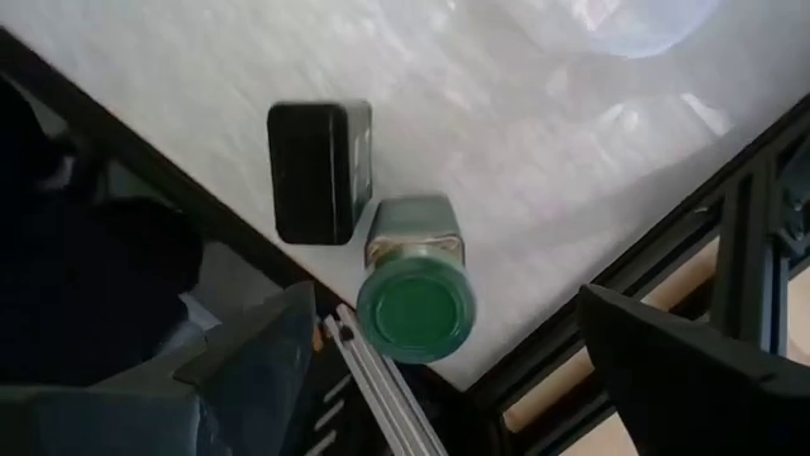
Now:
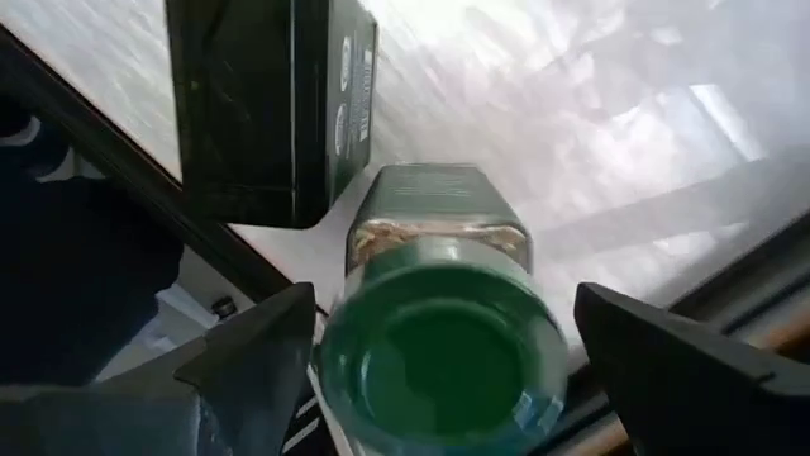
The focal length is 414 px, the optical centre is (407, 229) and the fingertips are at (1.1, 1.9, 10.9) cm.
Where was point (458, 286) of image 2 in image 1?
[421, 266]
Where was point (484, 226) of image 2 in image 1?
[438, 237]
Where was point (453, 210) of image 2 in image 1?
[422, 229]
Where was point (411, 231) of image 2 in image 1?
[399, 242]
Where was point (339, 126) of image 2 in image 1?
[355, 186]
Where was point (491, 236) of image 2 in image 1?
[442, 242]
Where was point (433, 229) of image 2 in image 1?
[410, 241]
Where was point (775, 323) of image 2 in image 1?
[660, 288]
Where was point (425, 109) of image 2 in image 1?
[405, 157]
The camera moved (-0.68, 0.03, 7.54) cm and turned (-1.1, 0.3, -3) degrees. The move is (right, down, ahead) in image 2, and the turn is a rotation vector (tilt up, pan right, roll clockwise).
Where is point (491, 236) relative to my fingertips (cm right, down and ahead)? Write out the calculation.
Match in image 1: (442, 242)
Lens distortion: small
Without the rotation = (442, 242) rotated by (1.1, -0.3, 3) degrees = (439, 236)
Shift in x = 439 - 491 = -52 px
Pixels from centre = 439 - 407 = 32 px
Depth = (focal length · move right - pixels from centre · move ahead) / shift = (414 · (-0.68) - 32 · 7.54) / (-52) = (-281.52 - 241.28) / (-52) = -522.8 / (-52) = 10.1 cm
Right of the camera = (x - centre x) · depth / focal length = (491 - 407) · 10.1 / 414 = 2.0 cm
Down from the camera = (y - centre y) · depth / focal length = (236 - 229) · 10.1 / 414 = 0.2 cm
Offset = (right, down, depth) - fingertips = (2.0, 0.2, 10.1) - (1.1, 1.9, 10.9) = (0.9, -1.7, -0.8) cm
Would the fingertips close on that exact spot? no
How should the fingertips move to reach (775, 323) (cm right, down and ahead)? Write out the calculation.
Match in image 1: (660, 288)
Lens distortion: small
Without the rotation = (660, 288) rotated by (1.1, -0.3, 3) degrees = (653, 293)
Shift in x = 653 - 775 = -122 px
Pixels from centre = 653 - 407 = 246 px
Depth = (focal length · move right - pixels from centre · move ahead) / shift = (414 · (-0.68) - 246 · 7.54) / (-122) = (-281.52 - 1854.84) / (-122) = -2136.36 / (-122) = 17.5 cm
Right of the camera ≈ 15.8 cm
Down from the camera ≈ 4.0 cm
Offset = (right, down, depth) - fingertips = (15.8, 4.0, 17.5) - (1.1, 1.9, 10.9) = (14.7, 2.1, 6.6) cm
Would the fingertips close on that exact spot? no
